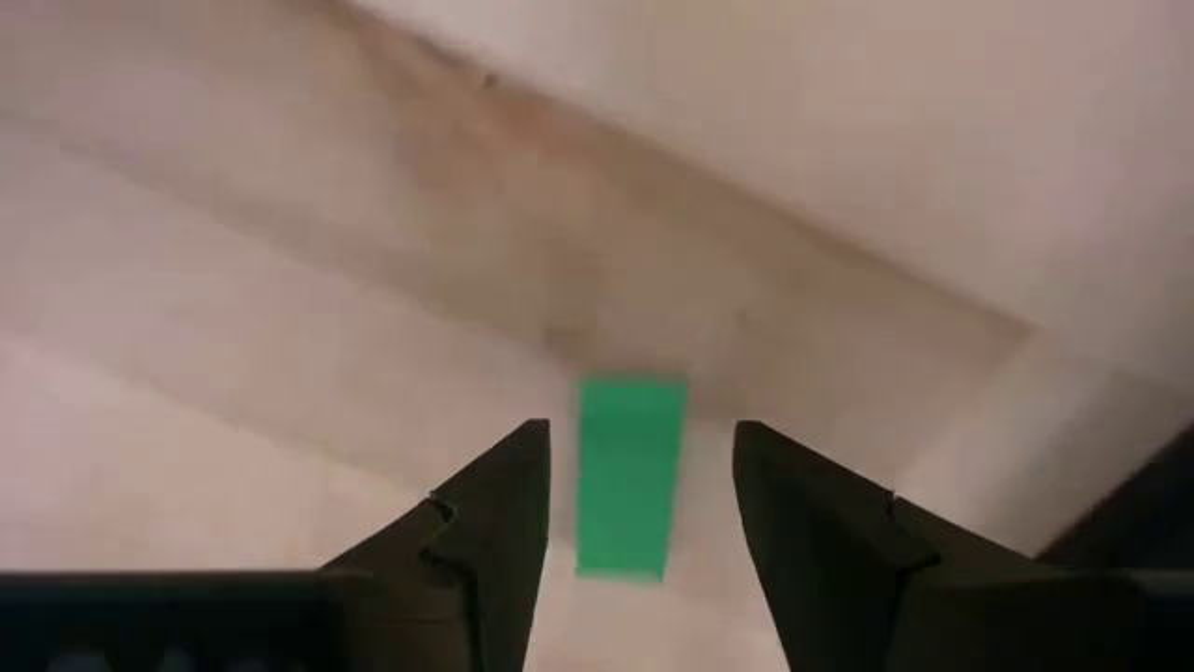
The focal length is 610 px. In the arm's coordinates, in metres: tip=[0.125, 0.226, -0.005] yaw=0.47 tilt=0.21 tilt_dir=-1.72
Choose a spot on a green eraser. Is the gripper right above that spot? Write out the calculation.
Green eraser: at (631, 404)
Going straight down, the gripper lands at: (651, 419)
Offset right in the image ≈ -0.004 m
Offset up in the image ≈ 0.003 m
Image right, in the arm's axes = (cos(yaw), sin(yaw)) = (cos(0.47), sin(0.47)) = (0.892, 0.453)
Image up, in the arm's axes = (-sin(yaw), cos(yaw)) = (-0.453, 0.892)
Move = offset right · image right + offset up · image up = -0.004 · (0.892, 0.453) + 0.003 · (-0.453, 0.892) = (-0.005, 0.001) m
New position = tip + move = (0.125, 0.226) + (-0.005, 0.001) = (0.120, 0.227) m
Length of the move = √((-0.005)² + 0.001²) = 0.005 m
Lined up (within 0.02 m)? 0.005 < 0.02, so yes
